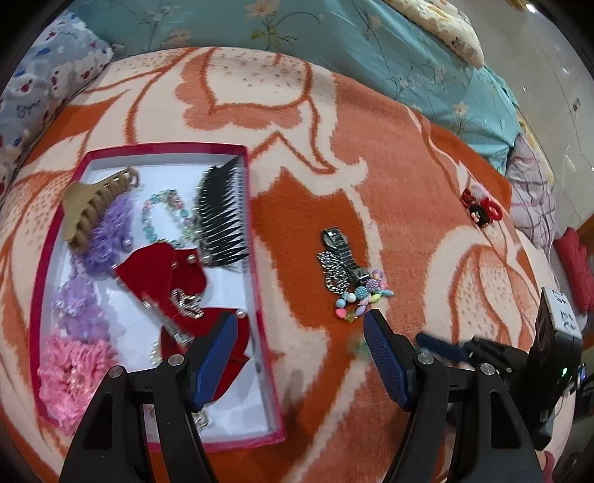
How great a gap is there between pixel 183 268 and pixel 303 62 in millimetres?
428

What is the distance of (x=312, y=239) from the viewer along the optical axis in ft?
0.848

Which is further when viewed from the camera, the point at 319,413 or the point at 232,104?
the point at 232,104

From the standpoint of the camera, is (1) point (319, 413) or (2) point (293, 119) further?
(2) point (293, 119)

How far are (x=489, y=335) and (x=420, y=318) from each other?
13.8 centimetres

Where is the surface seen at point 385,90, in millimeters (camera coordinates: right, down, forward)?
(199, -386, 412)

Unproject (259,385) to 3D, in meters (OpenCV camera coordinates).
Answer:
(-0.032, 0.101, 0.155)

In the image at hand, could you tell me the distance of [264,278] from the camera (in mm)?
209

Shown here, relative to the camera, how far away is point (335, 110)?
37.6 centimetres

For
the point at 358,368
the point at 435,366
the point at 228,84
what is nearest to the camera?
the point at 435,366

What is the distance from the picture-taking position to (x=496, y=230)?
0.391 metres

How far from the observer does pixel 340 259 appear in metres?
0.256

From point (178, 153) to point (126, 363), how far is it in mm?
221

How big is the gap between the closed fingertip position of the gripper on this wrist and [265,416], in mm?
94

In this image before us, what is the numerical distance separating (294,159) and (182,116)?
0.186 metres

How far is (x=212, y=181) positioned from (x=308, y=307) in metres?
0.157

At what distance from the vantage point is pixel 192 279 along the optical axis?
0.558 feet

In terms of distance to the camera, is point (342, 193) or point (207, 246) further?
point (342, 193)

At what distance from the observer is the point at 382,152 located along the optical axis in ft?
1.203

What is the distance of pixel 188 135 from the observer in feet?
0.831

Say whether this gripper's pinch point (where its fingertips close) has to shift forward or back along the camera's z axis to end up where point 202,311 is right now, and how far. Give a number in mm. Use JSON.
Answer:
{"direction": "forward", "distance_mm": 24}

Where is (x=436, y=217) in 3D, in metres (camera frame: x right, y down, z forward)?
(0.222, -0.062, 0.326)

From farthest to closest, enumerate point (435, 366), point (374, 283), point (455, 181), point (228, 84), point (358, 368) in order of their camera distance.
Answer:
point (455, 181) > point (228, 84) > point (374, 283) > point (358, 368) > point (435, 366)

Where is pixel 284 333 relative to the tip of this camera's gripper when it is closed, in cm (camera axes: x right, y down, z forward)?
(-1.4, 3.4, 6.1)

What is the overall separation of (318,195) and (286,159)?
0.068 m

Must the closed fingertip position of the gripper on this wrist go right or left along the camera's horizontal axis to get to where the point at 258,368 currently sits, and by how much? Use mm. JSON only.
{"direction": "left", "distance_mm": 32}

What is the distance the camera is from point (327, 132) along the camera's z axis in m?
0.354
